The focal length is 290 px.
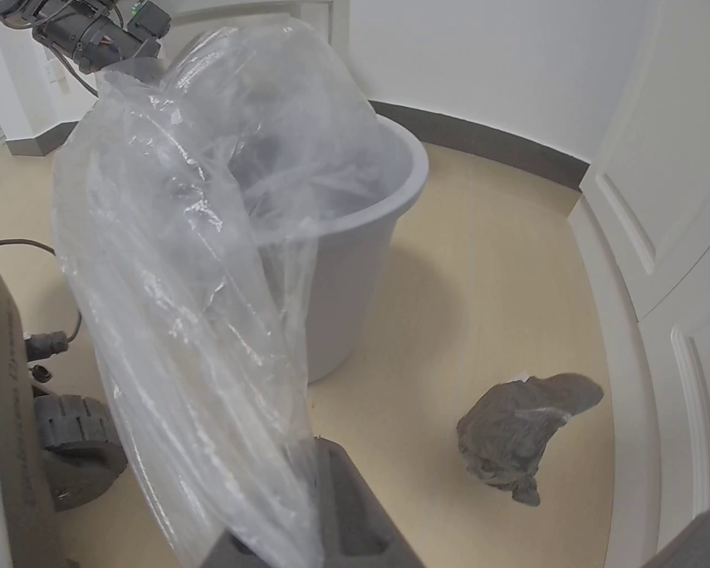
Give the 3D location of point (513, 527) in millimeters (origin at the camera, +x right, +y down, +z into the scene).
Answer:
(183, 256, 234)

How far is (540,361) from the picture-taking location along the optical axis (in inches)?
14.81

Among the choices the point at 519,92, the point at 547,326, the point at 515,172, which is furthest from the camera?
the point at 515,172

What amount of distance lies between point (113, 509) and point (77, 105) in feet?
4.43

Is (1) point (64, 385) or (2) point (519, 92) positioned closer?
(1) point (64, 385)

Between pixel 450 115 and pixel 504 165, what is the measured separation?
217mm

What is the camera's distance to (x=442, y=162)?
2.446ft

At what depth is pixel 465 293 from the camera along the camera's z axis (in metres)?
0.44

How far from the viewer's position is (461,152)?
2.662 ft

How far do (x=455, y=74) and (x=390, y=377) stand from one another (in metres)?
0.78

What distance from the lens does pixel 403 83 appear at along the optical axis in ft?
2.38

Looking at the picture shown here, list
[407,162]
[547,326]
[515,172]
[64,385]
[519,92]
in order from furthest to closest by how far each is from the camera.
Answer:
[515,172] > [519,92] > [547,326] > [64,385] > [407,162]

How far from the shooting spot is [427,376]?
1.134ft

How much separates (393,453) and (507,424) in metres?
0.15

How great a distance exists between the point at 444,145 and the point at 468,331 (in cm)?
64.7

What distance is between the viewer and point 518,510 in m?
0.25

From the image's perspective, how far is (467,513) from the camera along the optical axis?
245 mm

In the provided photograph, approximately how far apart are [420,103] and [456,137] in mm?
143

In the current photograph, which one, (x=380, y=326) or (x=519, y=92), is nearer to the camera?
(x=380, y=326)

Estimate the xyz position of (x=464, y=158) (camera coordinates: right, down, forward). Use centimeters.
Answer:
(32.1, -35.6, 78.4)

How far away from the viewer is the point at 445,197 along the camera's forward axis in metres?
0.62

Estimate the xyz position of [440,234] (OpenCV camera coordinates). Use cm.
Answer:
(16.0, -9.1, 53.4)
